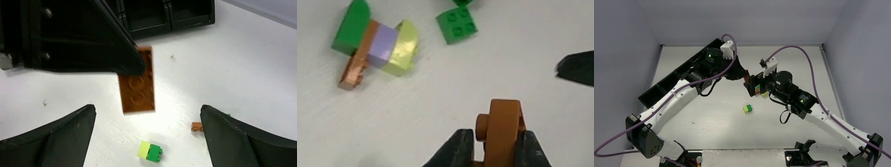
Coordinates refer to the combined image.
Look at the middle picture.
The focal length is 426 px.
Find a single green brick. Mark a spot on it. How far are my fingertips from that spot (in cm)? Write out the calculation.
Where the fingertips would meet: pixel (489, 140), depth ≈ 14.9 cm
Single green brick: pixel (456, 25), depth ≈ 44.1 cm
Forward = object depth − fingertip depth = 44.1 − 14.9 = 29.2 cm
Right of the fingertips ≈ -4.5 cm
Down from the fingertips ≈ -8.7 cm
Distance = √(forward² + right² + down²) = √(29.2² + (-4.5)² + (-8.7)²) = 30.8 cm
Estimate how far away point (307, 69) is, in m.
0.374
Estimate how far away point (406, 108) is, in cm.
41.7
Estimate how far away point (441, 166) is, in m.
0.107
